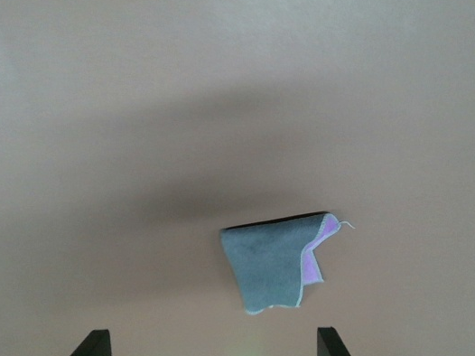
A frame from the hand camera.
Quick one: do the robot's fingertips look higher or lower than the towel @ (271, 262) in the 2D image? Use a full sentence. The robot's fingertips are lower in the 2D image.
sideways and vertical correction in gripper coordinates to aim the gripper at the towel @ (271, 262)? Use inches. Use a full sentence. To center the towel @ (271, 262) on the tool axis, the gripper moves 2.3 inches right and 2.3 inches down.
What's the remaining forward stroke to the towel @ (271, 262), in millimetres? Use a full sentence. The axial distance from the jaws to the towel @ (271, 262) is 318 millimetres.
